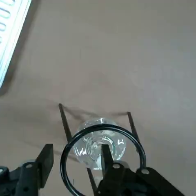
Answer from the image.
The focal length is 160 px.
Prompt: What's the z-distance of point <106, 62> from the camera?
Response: 10.3 inches.

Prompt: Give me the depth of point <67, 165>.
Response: 10.7 inches.

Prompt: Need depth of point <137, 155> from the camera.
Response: 11.2 inches.

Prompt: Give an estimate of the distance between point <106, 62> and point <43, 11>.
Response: 4.9 inches.

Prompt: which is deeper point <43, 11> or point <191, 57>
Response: Point <191, 57>.

